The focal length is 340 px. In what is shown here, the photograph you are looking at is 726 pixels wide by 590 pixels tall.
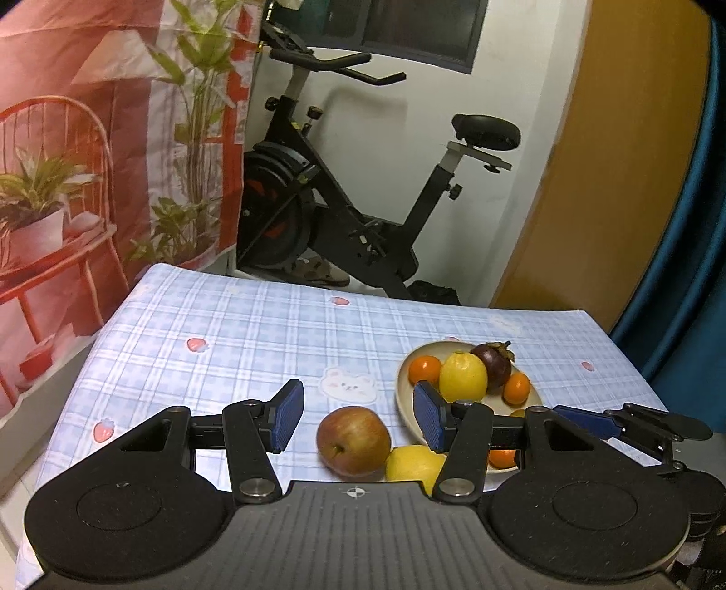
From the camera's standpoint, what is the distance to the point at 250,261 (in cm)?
129.7

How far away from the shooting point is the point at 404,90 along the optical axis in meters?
1.07

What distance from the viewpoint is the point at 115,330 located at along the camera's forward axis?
13.80 inches

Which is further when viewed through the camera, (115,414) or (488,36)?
(488,36)

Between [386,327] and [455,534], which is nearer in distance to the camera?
[455,534]

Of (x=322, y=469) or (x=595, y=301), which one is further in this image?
(x=595, y=301)

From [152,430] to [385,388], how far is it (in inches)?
12.35

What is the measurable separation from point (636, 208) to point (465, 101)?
2.512ft

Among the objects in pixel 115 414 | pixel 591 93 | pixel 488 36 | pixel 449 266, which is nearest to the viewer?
pixel 115 414

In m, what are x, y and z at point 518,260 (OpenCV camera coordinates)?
(0.348, -0.097, 0.667)

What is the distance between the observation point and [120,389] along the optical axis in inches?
11.28

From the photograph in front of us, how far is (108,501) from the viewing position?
4.4 centimetres

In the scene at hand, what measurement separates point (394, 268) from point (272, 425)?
41.57 inches

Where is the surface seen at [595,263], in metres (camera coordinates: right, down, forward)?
(0.512, -0.091, 0.594)

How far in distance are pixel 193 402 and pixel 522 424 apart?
1.008ft

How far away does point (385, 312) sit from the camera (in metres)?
0.50

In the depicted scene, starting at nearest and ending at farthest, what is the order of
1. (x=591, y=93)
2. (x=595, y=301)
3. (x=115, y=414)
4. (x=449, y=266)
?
(x=115, y=414), (x=591, y=93), (x=595, y=301), (x=449, y=266)

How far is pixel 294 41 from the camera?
896mm

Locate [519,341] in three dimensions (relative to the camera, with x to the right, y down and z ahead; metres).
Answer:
(0.260, 0.058, 0.498)

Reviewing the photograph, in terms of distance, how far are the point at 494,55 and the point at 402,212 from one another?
0.73m

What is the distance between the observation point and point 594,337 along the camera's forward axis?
559 millimetres

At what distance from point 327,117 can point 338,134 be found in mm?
85

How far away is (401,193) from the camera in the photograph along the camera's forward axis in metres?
1.27
